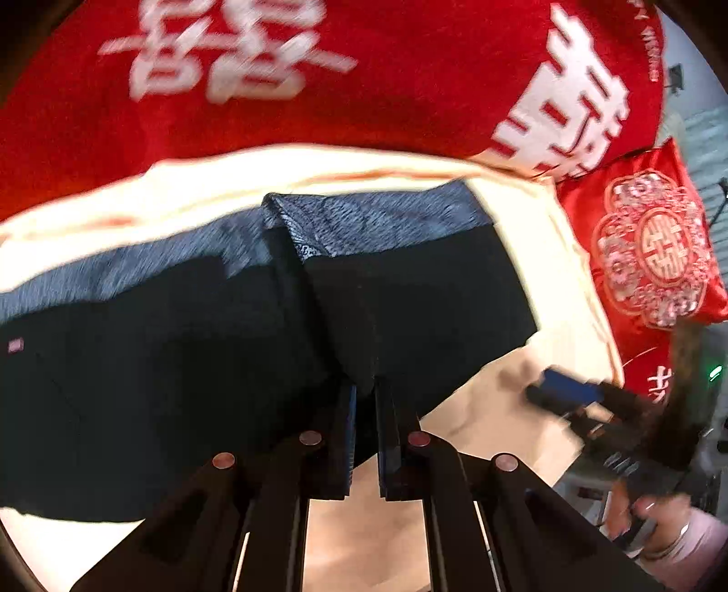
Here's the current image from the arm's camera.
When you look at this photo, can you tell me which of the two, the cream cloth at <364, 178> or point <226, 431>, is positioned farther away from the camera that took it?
the cream cloth at <364, 178>

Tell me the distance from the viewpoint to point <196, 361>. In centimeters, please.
~14 cm

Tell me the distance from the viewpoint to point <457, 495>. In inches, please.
~2 in

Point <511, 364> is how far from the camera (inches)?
~10 in

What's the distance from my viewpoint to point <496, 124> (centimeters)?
~23 cm

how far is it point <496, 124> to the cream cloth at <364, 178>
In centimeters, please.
~16 cm

